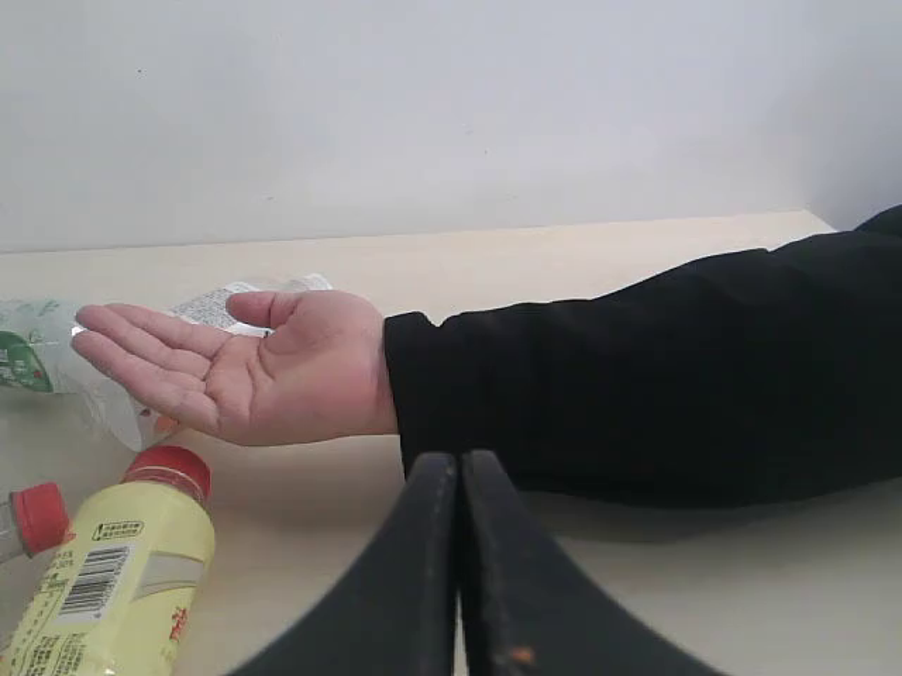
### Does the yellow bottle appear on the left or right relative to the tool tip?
left

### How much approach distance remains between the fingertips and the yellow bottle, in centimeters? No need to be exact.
12 cm

